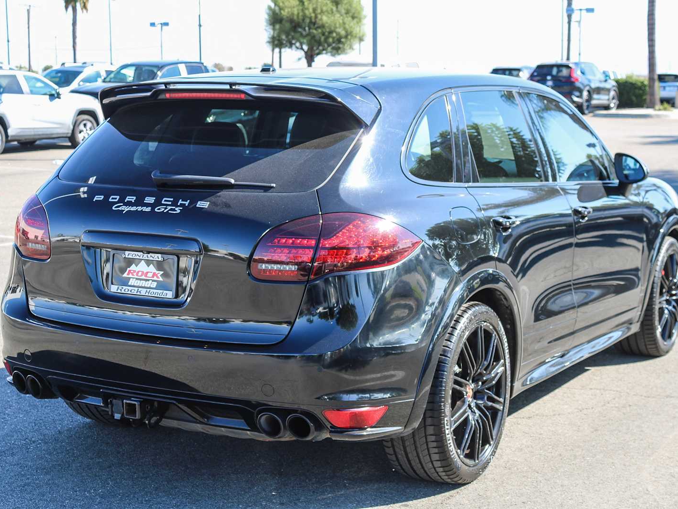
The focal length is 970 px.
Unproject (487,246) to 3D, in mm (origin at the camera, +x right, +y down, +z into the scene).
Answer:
(637, -33, 4170)

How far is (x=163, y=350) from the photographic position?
3662 millimetres

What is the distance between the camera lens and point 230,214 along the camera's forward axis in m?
3.66

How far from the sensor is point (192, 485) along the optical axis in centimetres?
416

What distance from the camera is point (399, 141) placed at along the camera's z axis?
156 inches

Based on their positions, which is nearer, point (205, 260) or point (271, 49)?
point (205, 260)

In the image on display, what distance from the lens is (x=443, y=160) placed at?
4238 mm

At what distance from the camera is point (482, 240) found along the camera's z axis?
13.6ft

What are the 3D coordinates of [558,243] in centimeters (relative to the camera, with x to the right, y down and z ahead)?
(109, -6, 481)

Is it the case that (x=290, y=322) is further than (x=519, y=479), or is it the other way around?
(x=519, y=479)

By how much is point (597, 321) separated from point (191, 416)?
2597mm

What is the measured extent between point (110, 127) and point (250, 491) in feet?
5.57

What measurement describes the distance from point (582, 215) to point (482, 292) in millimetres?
1071

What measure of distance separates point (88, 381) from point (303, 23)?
69.3 m

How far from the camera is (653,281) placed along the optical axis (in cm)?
603

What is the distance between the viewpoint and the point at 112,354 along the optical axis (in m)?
3.77

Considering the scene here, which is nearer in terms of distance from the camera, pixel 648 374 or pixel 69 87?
pixel 648 374

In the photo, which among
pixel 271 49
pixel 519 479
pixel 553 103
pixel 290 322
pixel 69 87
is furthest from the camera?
pixel 271 49

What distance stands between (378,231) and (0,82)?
1935 centimetres

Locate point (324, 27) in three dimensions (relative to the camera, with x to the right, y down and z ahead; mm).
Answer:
(-1075, -16473, 70700)

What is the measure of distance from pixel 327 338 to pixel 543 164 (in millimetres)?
1972

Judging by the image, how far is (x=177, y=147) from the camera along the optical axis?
399 centimetres

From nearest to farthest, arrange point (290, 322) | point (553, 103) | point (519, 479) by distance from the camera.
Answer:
point (290, 322) < point (519, 479) < point (553, 103)
